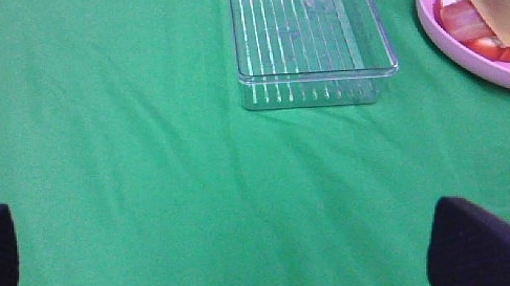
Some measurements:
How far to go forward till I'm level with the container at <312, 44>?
0.394 meters
